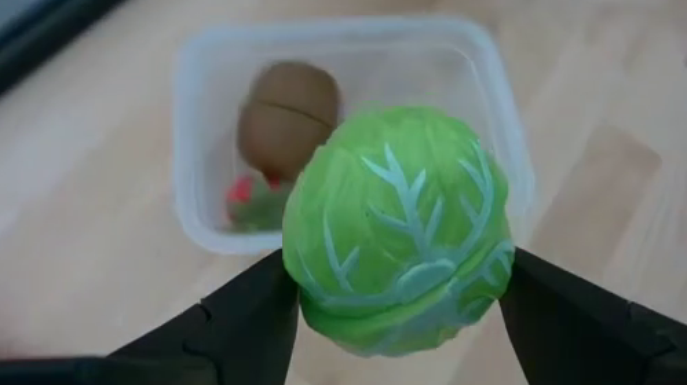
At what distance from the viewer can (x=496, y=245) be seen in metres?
0.085

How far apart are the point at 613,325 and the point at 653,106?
314 millimetres

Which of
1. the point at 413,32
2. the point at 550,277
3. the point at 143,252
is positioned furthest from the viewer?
the point at 413,32

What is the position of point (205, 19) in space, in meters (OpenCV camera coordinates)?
(-0.092, -0.115, 0.301)

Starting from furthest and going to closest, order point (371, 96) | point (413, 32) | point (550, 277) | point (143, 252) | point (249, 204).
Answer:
point (413, 32) > point (371, 96) > point (143, 252) > point (249, 204) > point (550, 277)

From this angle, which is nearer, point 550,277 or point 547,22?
point 550,277

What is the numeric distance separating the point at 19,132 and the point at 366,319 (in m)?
0.268

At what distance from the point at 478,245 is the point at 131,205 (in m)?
0.224

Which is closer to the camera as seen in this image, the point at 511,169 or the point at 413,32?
the point at 511,169

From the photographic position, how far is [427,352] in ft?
0.781

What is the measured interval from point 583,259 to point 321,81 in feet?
0.616

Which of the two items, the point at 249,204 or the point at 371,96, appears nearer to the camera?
the point at 249,204

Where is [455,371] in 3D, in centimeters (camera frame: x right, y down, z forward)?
(6.0, 9.6, 23.6)

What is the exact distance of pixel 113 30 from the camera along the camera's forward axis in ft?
0.958

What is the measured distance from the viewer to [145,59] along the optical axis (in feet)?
0.940

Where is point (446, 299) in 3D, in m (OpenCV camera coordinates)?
(0.019, 0.020, 0.083)

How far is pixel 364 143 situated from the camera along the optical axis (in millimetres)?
85

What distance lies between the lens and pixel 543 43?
1.047 ft

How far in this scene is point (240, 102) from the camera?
280 mm

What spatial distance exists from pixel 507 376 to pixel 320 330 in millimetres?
189

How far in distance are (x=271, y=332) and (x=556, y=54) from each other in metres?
0.316

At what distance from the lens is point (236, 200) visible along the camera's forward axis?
0.228 m

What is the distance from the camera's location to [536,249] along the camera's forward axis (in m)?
0.263
